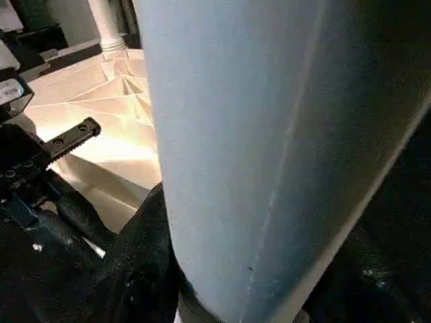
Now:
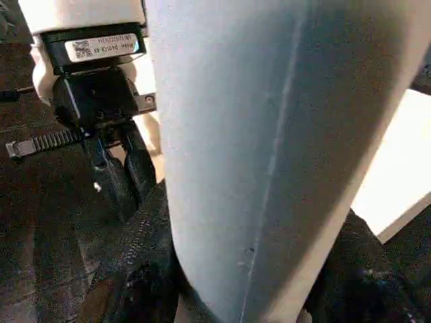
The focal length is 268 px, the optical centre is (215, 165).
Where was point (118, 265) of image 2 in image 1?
on the gripper
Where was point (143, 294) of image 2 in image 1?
on the gripper
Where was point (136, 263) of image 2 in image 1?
on the gripper
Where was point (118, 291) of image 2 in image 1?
on the gripper
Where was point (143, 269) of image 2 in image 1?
on the gripper
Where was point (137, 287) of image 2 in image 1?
on the gripper
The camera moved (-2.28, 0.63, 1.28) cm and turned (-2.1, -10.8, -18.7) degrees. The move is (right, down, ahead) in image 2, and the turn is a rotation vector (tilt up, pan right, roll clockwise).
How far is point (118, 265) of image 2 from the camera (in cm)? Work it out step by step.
Match in image 1: it moves with the camera, so can't triangulate
Depth: about 6.5 cm
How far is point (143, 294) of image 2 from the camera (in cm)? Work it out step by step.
Match in image 1: it moves with the camera, so can't triangulate
Depth: about 6.2 cm
